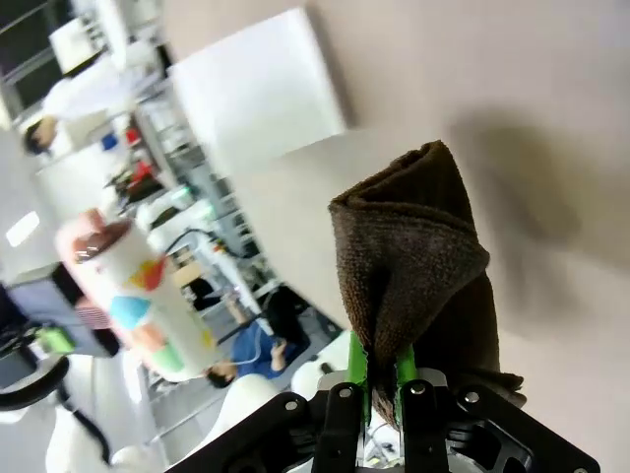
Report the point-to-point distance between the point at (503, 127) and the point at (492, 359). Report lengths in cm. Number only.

11.4

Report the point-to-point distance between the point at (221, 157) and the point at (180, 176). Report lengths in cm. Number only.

206.5

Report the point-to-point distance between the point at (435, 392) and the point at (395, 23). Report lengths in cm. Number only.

19.0

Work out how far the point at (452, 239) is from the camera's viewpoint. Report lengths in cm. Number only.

11.6

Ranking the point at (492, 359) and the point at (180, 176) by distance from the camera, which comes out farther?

point at (180, 176)

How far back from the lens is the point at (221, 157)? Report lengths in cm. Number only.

28.1

